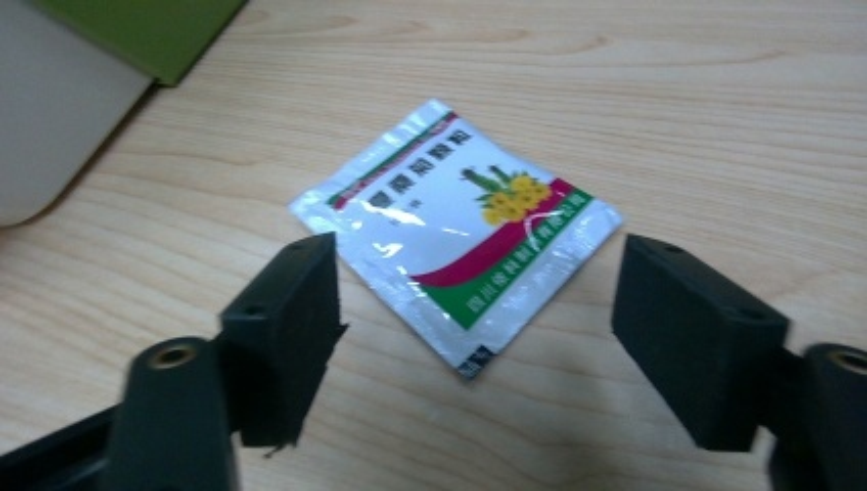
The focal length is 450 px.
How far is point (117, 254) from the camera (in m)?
0.156
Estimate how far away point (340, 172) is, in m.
0.157
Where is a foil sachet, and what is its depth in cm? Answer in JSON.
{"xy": [457, 230], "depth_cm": 13.5}
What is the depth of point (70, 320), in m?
0.144
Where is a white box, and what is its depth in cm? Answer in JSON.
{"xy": [50, 123], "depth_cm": 16.2}
